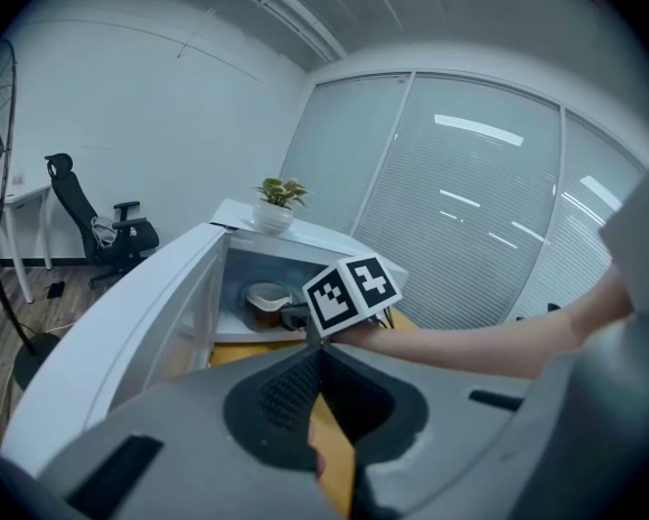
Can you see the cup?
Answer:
yes
